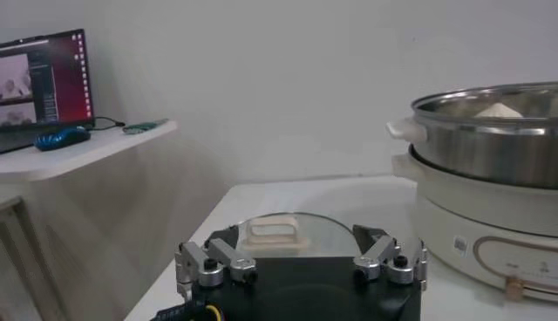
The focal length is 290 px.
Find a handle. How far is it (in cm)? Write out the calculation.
Position in the image: (404, 129)
Edge pixels: (387, 130), (426, 130)
Size in the image = 426 − 387 = 39 px
Real size ≈ 5.2 cm
Depth = focal length × real size ÷ size in the image = 290 × 5.2 ÷ 39 = 38.7 cm
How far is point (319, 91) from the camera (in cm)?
71.3
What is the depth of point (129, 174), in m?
0.88
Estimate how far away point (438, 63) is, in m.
0.65
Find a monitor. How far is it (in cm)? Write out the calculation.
Position in the image: (45, 84)
Edge pixels: (40, 36), (47, 125)
Size in the image = √((47 − 40)² + (125 − 36)²) = 89 px
Real size ≈ 23.2 cm
Depth = focal length × real size ÷ size in the image = 290 × 23.2 ÷ 89 = 75.6 cm
